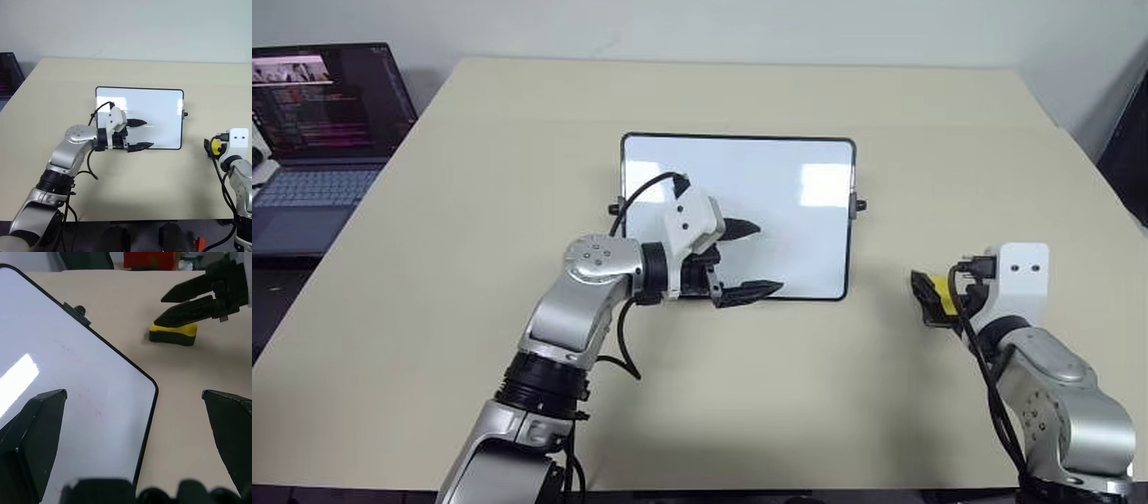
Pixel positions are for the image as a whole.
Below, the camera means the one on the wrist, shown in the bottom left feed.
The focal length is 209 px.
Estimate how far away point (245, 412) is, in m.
0.071
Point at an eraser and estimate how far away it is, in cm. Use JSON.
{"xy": [172, 333], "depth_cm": 30.8}
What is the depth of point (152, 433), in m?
0.214
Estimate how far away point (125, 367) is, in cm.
24.5
